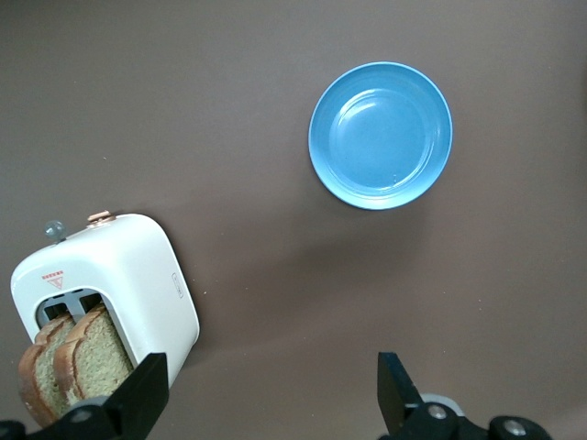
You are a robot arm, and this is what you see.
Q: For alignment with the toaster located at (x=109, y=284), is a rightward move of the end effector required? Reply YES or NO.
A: NO
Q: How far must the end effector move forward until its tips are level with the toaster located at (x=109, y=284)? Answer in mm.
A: 217 mm
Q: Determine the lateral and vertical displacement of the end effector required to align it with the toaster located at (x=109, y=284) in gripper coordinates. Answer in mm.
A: 193 mm to the left / 23 mm down
